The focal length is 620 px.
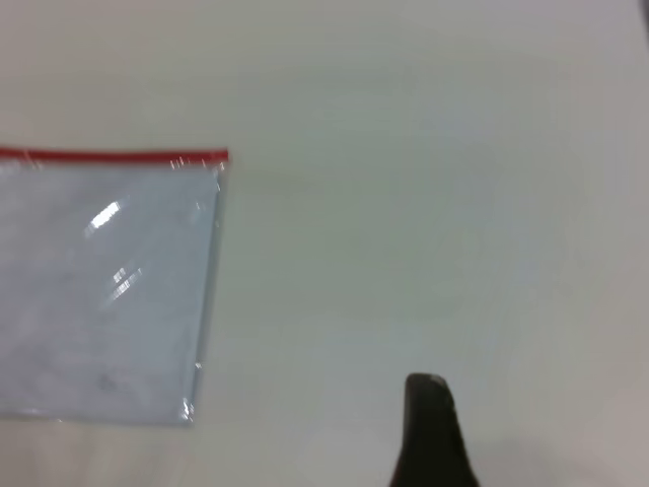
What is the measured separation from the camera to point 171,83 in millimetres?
582

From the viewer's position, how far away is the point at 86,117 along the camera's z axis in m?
0.57

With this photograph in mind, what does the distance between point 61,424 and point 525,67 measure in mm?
493

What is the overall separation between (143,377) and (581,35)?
48.7 cm

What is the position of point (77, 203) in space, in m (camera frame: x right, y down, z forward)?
(-0.211, -0.040, 0.543)

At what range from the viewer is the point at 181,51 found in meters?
0.59

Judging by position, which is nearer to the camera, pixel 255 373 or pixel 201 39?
pixel 255 373

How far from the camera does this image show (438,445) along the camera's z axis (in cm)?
9.6

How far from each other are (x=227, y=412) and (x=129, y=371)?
85mm

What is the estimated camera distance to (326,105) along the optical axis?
0.56 meters

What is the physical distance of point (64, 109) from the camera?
0.58 metres

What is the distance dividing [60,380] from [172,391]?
91 mm

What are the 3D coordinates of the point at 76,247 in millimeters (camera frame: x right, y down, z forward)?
(-206, -1, 528)

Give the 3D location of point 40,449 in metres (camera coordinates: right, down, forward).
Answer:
(-0.211, 0.152, 0.471)

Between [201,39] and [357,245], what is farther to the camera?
[201,39]

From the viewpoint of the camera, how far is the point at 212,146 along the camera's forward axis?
55.5 cm

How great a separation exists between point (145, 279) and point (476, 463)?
294 mm

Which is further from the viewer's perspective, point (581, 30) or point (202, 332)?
point (581, 30)

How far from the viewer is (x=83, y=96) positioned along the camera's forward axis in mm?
584

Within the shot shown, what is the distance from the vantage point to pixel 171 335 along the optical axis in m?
0.49

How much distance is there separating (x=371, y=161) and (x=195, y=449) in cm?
27.5
